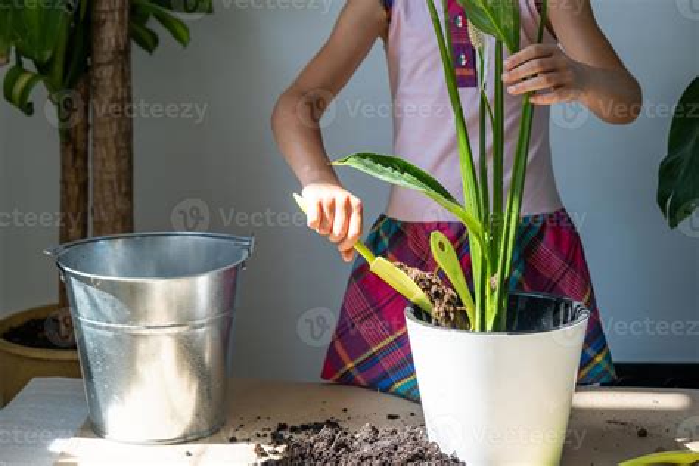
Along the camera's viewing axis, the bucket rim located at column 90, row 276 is 206 centimetres out.
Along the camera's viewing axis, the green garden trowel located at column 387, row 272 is 200 centimetres out.
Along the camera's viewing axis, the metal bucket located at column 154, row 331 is 208 centimetres out.
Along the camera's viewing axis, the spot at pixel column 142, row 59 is 301 centimetres out.
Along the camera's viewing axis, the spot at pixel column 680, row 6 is 296 centimetres out.
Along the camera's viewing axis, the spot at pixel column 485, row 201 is 198 centimetres out.
